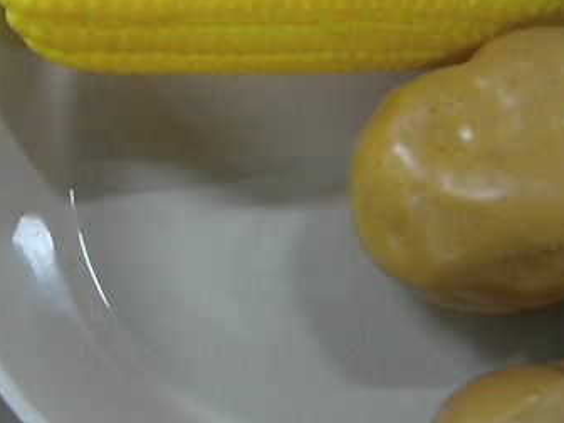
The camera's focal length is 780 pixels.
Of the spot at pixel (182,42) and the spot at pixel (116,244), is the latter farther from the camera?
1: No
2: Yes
2

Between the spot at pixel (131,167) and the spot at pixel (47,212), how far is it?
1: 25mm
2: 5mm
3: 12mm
1

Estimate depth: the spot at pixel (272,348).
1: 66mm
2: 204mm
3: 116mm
2

